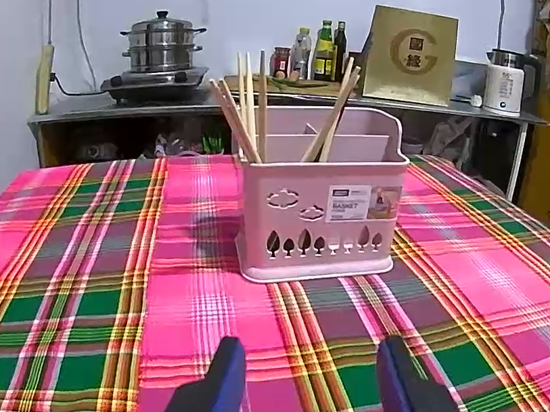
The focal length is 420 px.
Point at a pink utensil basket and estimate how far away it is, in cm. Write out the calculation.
Location: (312, 219)
Endpoints: (242, 194), (400, 195)
Span in the image = √((400 - 242)² + (195 - 194)²) = 158 px
Physical span ≈ 13.9 cm
Depth = focal length × physical span / span in the image = 420 × 13.9 / 158 = 36.9 cm
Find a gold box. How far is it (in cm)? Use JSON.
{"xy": [410, 51], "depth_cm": 121.7}
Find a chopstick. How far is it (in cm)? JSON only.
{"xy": [327, 130], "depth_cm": 36.0}
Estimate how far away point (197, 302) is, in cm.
33.6
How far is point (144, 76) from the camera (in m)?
1.211
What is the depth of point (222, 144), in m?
1.330
